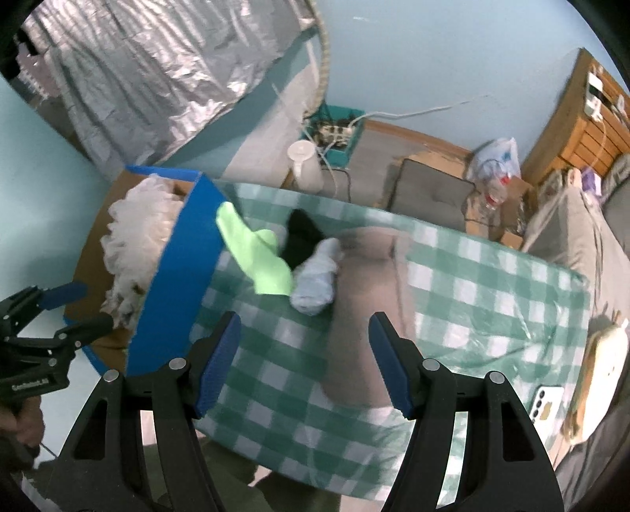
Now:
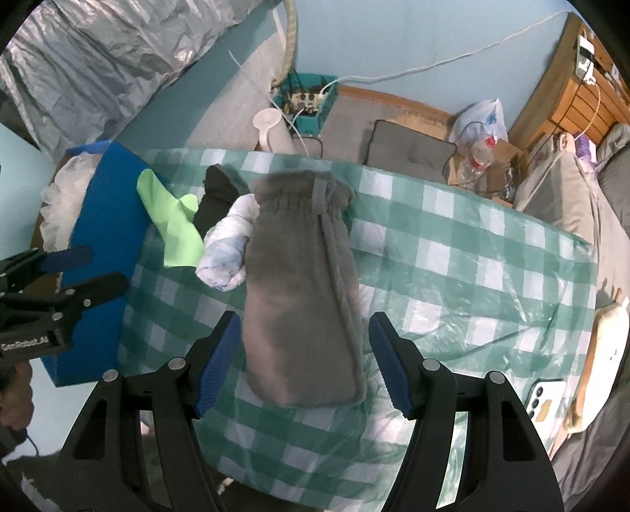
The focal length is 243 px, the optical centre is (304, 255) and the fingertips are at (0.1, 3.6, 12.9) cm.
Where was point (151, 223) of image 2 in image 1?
[225, 251]
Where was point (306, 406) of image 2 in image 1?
[372, 405]
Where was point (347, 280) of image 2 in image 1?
[409, 310]
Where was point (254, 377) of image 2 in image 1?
[328, 385]
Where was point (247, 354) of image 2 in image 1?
[327, 368]
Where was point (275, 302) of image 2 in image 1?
[358, 325]
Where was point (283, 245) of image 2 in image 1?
[367, 283]
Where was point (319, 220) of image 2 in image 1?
[395, 266]
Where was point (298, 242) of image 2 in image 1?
[378, 281]
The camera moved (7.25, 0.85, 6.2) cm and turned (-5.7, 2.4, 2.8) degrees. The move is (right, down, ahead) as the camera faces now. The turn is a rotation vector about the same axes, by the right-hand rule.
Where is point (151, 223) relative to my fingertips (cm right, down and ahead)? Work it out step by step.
In image 1: (225, 251)
Lens distortion: too large to triangulate
Estimated depth ≈ 28.0 cm
Right of the camera ≈ -20.8 cm
Down from the camera ≈ -4.2 cm
Offset = (right, down, depth) − fingertips = (-20.8, -4.2, 28.0) − (0.1, 3.6, 12.9) = (-20.9, -7.8, 15.1) cm
Would closing now pinch that exact spot? no
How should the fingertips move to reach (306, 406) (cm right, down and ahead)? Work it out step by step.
In image 1: (372, 405)
Lens distortion: too large to triangulate
Estimated depth ≈ 18.5 cm
Right of the camera ≈ 0.1 cm
Down from the camera ≈ 13.4 cm
Offset = (right, down, depth) − fingertips = (0.1, 13.4, 18.5) − (0.1, 3.6, 12.9) = (0.0, 9.8, 5.6) cm
Would closing now pinch that exact spot? no
